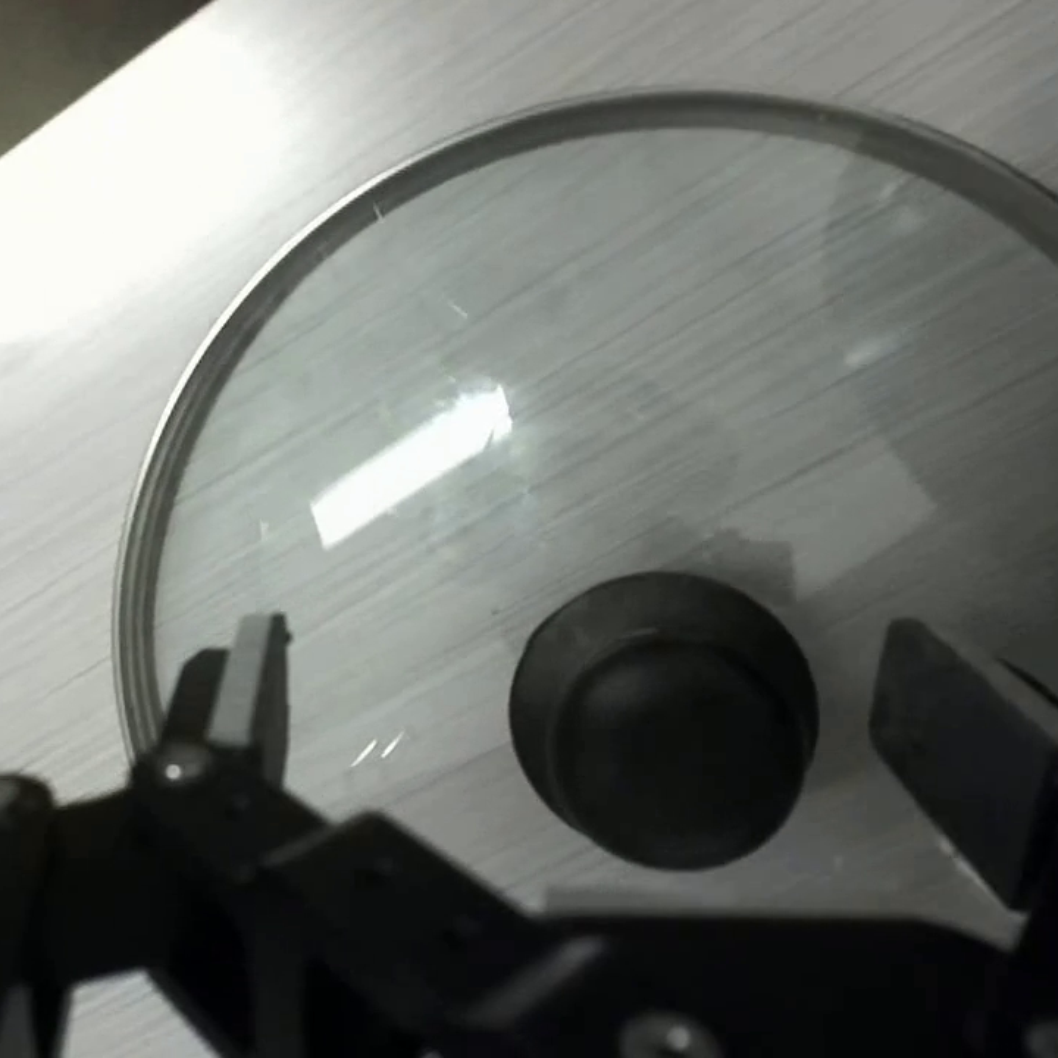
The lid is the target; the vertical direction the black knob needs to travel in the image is up.
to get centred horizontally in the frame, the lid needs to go left.
